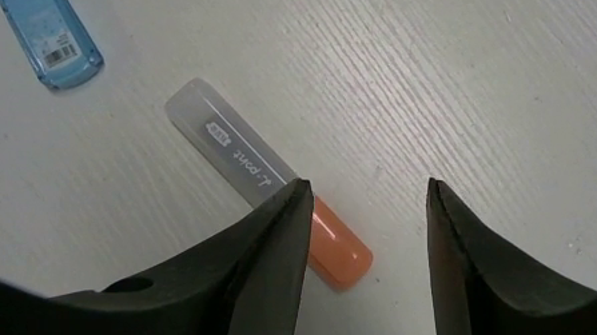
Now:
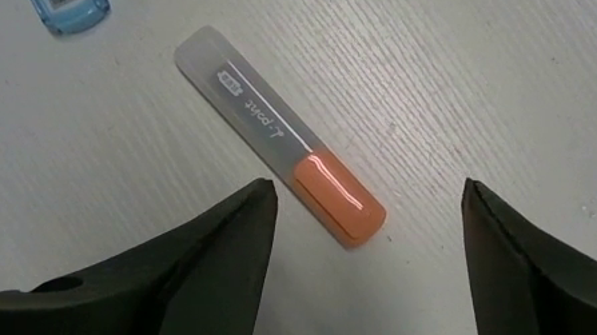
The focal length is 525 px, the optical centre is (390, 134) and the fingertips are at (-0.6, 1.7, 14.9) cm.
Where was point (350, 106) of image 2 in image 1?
[337, 151]
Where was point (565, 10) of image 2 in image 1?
[548, 49]
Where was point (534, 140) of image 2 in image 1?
[520, 179]
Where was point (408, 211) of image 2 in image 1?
[395, 253]
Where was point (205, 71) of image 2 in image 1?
[194, 122]
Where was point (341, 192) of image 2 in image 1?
[329, 237]
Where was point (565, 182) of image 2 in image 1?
[551, 219]
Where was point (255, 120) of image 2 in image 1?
[244, 170]
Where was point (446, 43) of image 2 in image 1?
[431, 86]
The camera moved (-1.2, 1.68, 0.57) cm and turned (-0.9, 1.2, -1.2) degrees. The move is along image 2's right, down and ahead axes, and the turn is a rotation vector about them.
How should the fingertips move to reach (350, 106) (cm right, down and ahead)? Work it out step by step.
Same point in image 1: (337, 151)
Lens distortion: small
Corrected for the turn = (337, 151) rotated by (0.9, -1.2, 1.2) degrees = (326, 142)
Shift in y = 142 - 106 = 36 px
Pixels from centre = 142 - 134 = 8 px
Depth = (focal length · move down - pixels from centre · move ahead) / shift = (525 · 1.68 - 8 · 0.57) / 36 = (882 - 4.56) / 36 = 877.44 / 36 = 24.4 cm
Right of the camera = (x - centre x) · depth / focal length = (350 - 390) · 24.4 / 525 = -1.9 cm
Down from the camera = (y - centre y) · depth / focal length = (106 - 134) · 24.4 / 525 = -1.3 cm
Offset = (right, down, depth) - fingertips = (-1.9, -1.3, 24.4) - (-0.6, 1.7, 14.9) = (-1.3, -3.0, 9.5) cm
If I closed now, would that point be between the fingertips? no
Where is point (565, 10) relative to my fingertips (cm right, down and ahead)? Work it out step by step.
Same point in image 1: (548, 49)
Lens distortion: small
Corrected for the turn = (548, 49) rotated by (0.9, -1.2, 1.2) degrees = (538, 44)
Shift in y = 44 - 10 = 34 px
Pixels from centre = 44 - 134 = -90 px
Depth = (focal length · move down - pixels from centre · move ahead) / shift = (525 · 1.68 - (-90) · 0.57) / 34 = (882 - (-51.3)) / 34 = 933.3 / 34 = 27.4 cm
Right of the camera = (x - centre x) · depth / focal length = (565 - 390) · 27.4 / 525 = 9.1 cm
Down from the camera = (y - centre y) · depth / focal length = (10 - 134) · 27.4 / 525 = -6.5 cm
Offset = (right, down, depth) - fingertips = (9.1, -6.5, 27.4) - (-0.6, 1.7, 14.9) = (9.7, -8.2, 12.5) cm
If I closed now, would that point be between the fingertips? no
